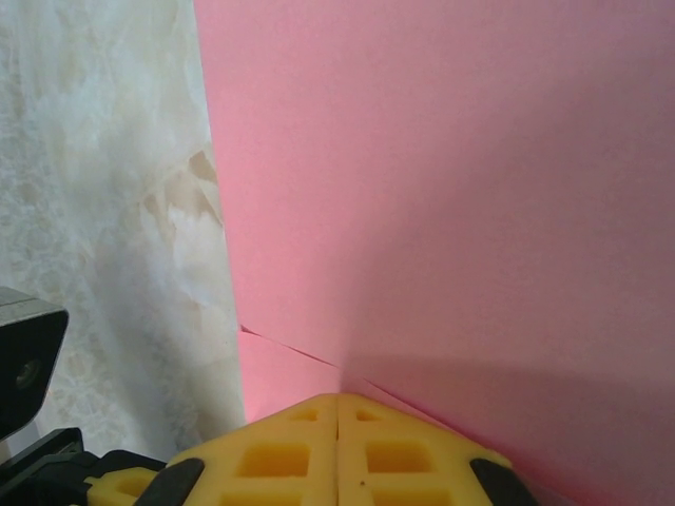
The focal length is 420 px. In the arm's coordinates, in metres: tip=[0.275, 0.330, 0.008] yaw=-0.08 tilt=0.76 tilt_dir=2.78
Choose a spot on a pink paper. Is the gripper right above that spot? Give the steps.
Pink paper: pixel (446, 174)
Going straight down, the gripper lands at: (343, 412)
Error right in the image: about 0.024 m
Error up in the image: about 0.054 m
Image right, in the arm's axes = (cos(yaw), sin(yaw)) = (cos(-0.08), sin(-0.08)) = (0.997, -0.080)
Image up, in the arm's axes = (-sin(yaw), cos(yaw)) = (0.080, 0.997)
Move = error right * image right + error up * image up = 0.024 * (0.997, -0.080) + 0.054 * (0.080, 0.997) = (0.028, 0.052) m
New position = tip + move = (0.275, 0.330) + (0.028, 0.052) = (0.303, 0.382) m
Length of the move = sqrt(0.028^2 + 0.052^2) = 0.059 m
Lined up (within 0.02 m)? 0.059 >= 0.02, so no
